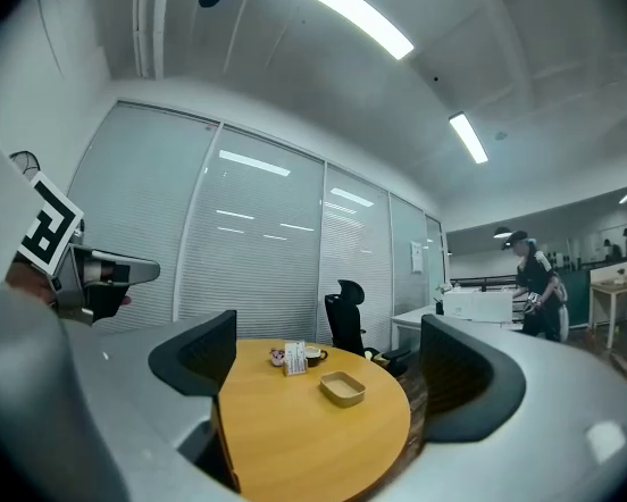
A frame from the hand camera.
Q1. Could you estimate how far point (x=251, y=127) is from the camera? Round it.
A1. 1.3 meters

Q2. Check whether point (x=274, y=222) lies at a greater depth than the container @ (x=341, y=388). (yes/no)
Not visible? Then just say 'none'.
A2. yes

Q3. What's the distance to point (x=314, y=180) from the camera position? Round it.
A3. 1.6 meters

